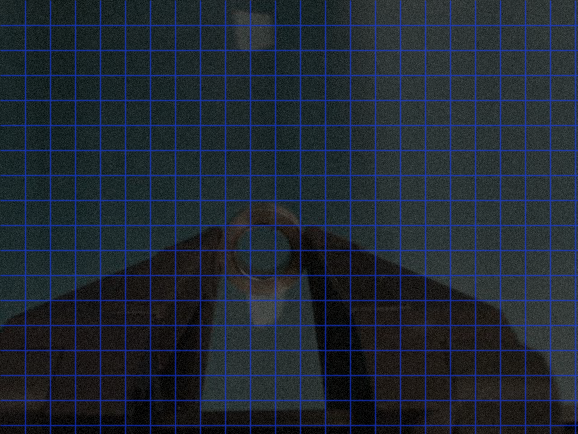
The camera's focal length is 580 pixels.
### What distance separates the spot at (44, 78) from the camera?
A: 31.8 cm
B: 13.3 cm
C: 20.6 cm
C

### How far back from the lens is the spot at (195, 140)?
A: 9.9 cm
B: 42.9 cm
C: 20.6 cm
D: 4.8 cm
C

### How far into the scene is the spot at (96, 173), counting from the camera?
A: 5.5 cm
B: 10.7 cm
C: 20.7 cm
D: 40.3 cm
C

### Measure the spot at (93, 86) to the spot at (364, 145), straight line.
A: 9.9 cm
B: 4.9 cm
A

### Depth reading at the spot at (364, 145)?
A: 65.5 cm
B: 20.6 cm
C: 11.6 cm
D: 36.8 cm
B

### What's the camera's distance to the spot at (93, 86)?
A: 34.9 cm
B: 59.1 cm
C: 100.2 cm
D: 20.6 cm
D

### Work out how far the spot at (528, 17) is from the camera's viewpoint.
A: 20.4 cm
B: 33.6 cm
A

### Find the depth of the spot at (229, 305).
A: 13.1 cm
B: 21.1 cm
B

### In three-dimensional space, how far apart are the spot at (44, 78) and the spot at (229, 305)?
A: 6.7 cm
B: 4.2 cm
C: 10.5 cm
C

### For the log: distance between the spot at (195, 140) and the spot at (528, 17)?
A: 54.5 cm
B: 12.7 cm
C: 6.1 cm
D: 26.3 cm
B

